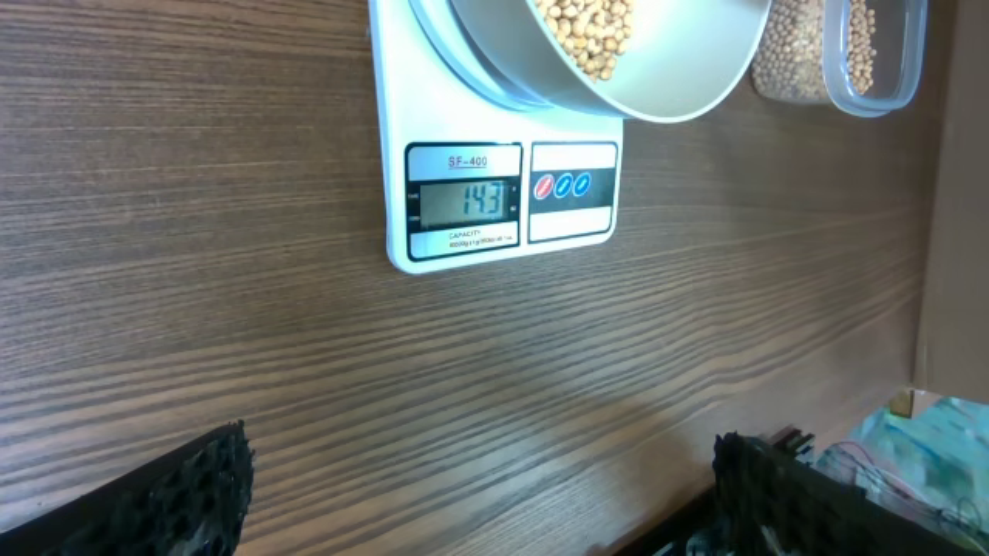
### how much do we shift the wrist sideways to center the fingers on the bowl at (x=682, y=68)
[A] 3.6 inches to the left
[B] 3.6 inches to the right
[B] 3.6 inches to the right

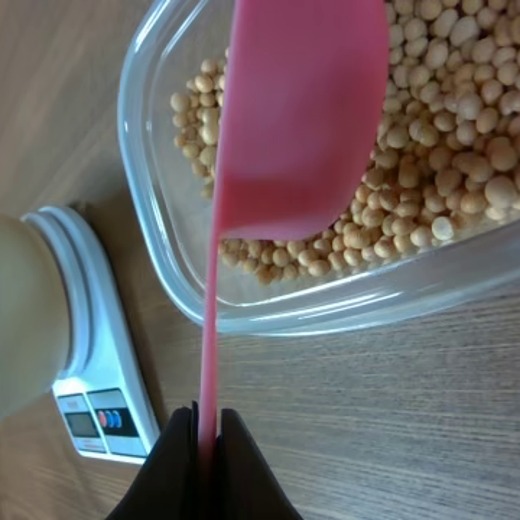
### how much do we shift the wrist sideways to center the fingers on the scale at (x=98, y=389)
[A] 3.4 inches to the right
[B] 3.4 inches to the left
[B] 3.4 inches to the left

